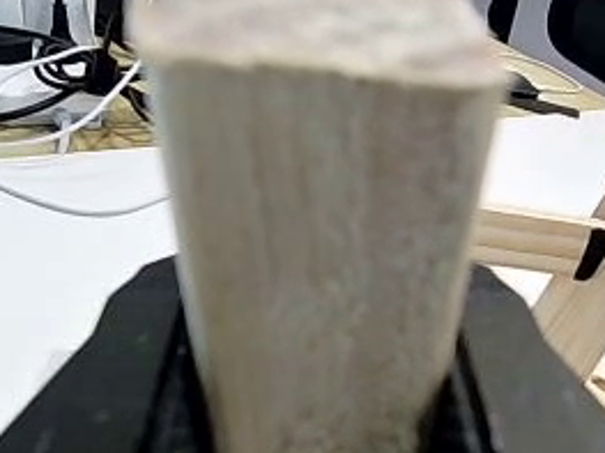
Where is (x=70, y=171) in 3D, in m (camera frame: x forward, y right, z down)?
(0.488, -0.161, -0.038)

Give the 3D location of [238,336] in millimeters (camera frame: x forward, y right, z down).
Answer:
(63, -6, 10)

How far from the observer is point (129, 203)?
0.472 m

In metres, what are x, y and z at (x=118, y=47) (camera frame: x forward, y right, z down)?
(0.706, -0.183, -0.179)

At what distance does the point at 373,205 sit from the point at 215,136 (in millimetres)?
14

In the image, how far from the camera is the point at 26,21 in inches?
22.42

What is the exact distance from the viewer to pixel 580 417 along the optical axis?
60 mm

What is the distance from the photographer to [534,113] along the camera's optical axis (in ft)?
2.657

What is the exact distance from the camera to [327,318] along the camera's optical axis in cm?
6.2

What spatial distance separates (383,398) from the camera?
6.6cm

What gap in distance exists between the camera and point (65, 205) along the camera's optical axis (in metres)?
0.454

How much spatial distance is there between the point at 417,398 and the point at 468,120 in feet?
0.090

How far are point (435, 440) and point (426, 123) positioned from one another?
3.2 centimetres

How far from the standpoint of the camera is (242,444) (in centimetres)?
7.0

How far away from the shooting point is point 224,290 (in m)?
0.061

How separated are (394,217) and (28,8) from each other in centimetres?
58.5
